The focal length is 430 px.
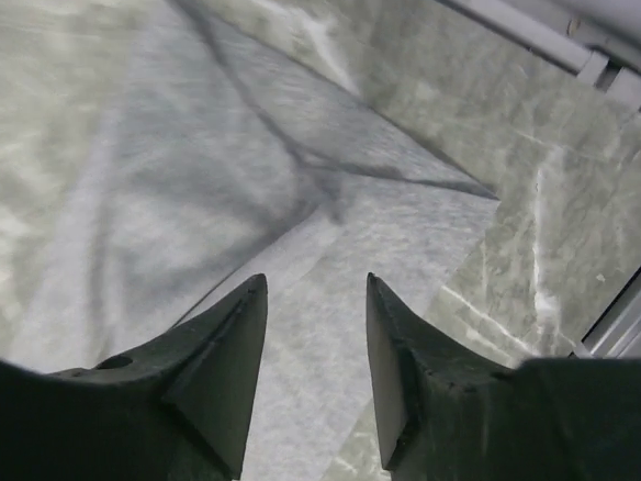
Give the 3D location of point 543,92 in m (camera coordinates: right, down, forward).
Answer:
(0.106, -0.070, 0.199)

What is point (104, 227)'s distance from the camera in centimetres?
22.6

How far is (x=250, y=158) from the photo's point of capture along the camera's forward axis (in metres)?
0.211

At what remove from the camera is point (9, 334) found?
252 mm

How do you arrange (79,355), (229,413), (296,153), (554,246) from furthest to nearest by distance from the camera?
(79,355) → (554,246) → (296,153) → (229,413)

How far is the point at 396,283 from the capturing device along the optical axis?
0.788 ft

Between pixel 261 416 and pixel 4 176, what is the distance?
19.7cm

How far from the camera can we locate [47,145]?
0.684 feet

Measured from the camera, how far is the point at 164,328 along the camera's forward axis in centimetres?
25.1

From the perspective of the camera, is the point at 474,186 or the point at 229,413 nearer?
the point at 229,413

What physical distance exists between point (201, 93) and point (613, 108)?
0.645 ft

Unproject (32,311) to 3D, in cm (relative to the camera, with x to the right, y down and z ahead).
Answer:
(-16.3, 4.0, 24.5)

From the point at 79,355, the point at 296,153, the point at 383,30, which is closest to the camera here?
the point at 383,30

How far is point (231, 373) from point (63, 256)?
0.577 ft

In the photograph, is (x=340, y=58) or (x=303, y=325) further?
(x=303, y=325)

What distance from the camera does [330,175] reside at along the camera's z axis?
21.5cm

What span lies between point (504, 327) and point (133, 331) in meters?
0.217

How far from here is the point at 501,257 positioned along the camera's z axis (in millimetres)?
234

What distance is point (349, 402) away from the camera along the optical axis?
10.78 inches

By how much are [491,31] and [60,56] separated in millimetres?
199

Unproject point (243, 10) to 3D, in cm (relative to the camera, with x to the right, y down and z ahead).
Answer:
(-3.4, -10.0, 18.5)

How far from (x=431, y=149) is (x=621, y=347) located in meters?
0.176
